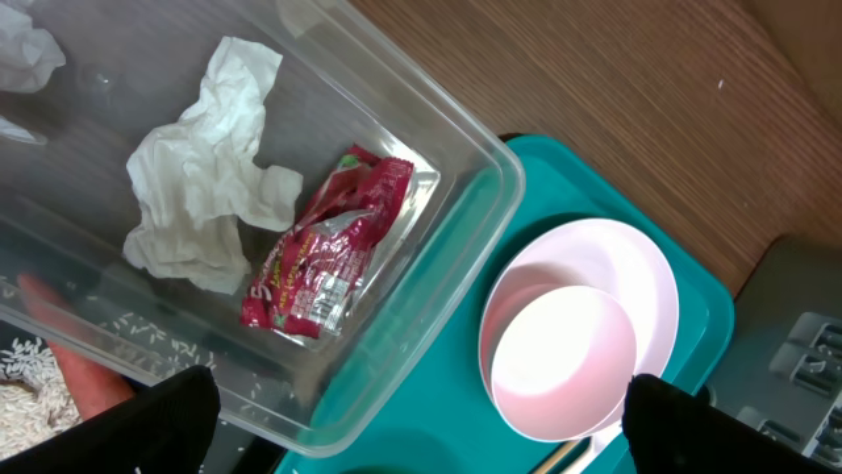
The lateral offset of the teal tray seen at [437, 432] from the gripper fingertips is 1.3 centimetres right.
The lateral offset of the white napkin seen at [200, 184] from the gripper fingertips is 12.6 centimetres left.
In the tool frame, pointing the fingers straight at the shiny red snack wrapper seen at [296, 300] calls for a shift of 7.4 centimetres left and 7.3 centimetres down.
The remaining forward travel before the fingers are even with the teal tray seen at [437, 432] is 17.0 centimetres.
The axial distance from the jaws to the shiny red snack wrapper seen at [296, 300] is 14.1 centimetres.
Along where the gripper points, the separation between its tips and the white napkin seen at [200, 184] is 16.0 centimetres.
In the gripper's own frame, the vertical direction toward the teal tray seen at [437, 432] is down.
